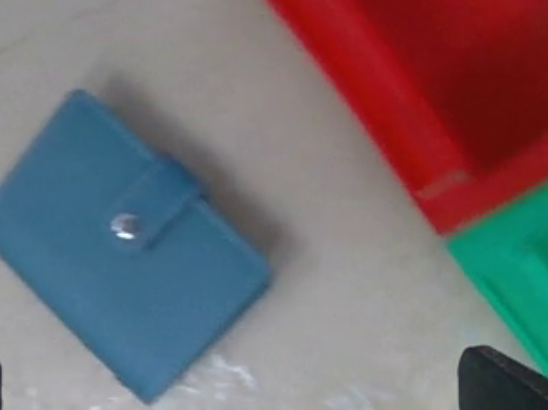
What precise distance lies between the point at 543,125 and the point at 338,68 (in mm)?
81

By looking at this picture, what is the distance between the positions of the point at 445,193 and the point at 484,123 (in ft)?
0.158

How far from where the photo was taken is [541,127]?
0.286 metres

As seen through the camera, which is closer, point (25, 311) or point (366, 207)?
point (366, 207)

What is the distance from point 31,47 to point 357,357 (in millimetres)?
184

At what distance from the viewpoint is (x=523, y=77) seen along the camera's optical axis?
11.32 inches

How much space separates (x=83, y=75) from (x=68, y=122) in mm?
27

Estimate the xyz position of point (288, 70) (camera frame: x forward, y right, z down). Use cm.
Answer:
(30.5, 0.5, -5.1)

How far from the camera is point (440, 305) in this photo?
0.969ft

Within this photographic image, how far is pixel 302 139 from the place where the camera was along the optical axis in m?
0.304

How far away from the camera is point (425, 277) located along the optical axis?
11.66 inches

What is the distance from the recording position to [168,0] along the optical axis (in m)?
0.313

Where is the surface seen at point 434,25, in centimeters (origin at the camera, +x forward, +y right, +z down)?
(29.3, 5.8, -6.4)

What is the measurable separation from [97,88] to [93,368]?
116mm

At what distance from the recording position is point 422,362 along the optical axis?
29.7cm

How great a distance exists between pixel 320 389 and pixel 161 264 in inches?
3.14

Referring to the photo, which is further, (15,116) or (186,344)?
(15,116)

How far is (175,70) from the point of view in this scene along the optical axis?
313 mm

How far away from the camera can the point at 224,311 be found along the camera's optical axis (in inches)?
11.52

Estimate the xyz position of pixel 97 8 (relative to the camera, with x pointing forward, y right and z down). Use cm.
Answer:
(31.8, -7.2, -7.9)
